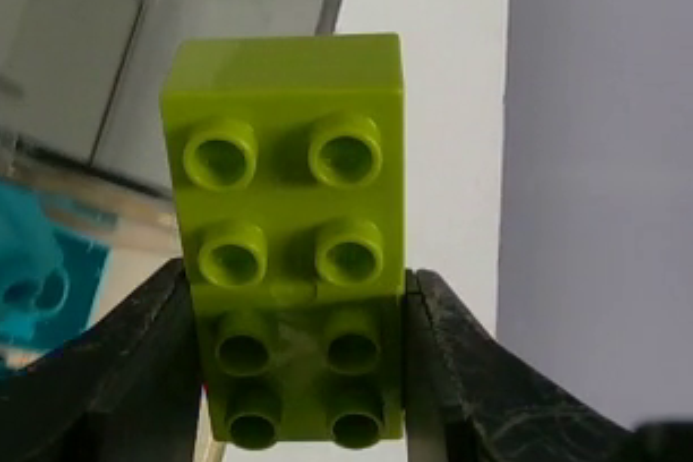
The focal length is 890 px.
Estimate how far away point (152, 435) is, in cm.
10.5
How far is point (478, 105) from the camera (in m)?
0.531
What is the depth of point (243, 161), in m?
0.115
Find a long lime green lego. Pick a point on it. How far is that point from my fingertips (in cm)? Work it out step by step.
Where the fingertips would meet: at (304, 285), depth ≈ 14.9 cm
Long lime green lego: at (279, 125), depth ≈ 11.2 cm
Forward = object depth − fingertip depth = 11.2 − 14.9 = -3.7 cm
Right of the fingertips ≈ -0.2 cm
Down from the fingertips ≈ -2.4 cm
Straight-line distance = √(forward² + right² + down²) = √((-3.7)² + (-0.2)² + (-2.4)²) = 4.4 cm
